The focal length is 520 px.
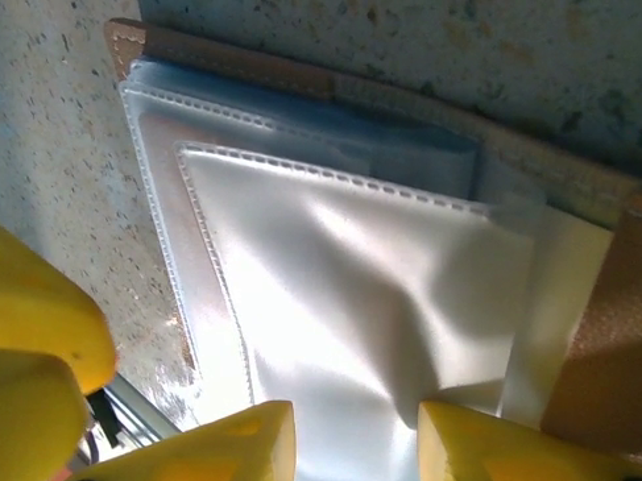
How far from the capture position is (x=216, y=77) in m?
0.088

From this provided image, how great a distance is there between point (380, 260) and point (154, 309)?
0.137 metres

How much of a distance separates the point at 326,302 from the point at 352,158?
2.9 cm

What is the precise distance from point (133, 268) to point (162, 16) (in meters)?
0.105

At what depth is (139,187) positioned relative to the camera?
0.148m

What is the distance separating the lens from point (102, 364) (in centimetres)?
9.4

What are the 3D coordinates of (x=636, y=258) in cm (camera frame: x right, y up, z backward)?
(3.4, -0.2, -5.3)

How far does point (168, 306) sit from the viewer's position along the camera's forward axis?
0.180m

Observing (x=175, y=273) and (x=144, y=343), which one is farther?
(x=144, y=343)

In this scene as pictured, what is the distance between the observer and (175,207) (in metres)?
0.102

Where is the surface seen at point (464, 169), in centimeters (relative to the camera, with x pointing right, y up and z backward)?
(1.8, 0.9, -6.3)

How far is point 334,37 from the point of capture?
0.245 feet

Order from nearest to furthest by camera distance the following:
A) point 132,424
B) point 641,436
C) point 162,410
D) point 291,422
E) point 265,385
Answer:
point 641,436 < point 291,422 < point 265,385 < point 162,410 < point 132,424

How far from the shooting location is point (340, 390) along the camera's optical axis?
10.0 cm

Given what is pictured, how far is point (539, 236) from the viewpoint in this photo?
0.199ft

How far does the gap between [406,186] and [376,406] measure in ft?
0.160

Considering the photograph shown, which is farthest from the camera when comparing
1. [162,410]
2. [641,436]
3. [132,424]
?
[132,424]

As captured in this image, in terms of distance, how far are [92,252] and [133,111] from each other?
0.429 ft

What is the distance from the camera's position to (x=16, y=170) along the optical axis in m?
0.225

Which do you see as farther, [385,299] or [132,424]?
[132,424]

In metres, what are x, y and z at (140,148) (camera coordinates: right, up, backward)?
(-0.034, 0.017, -0.099)

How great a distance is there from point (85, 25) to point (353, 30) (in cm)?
8.2

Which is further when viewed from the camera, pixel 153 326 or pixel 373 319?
pixel 153 326
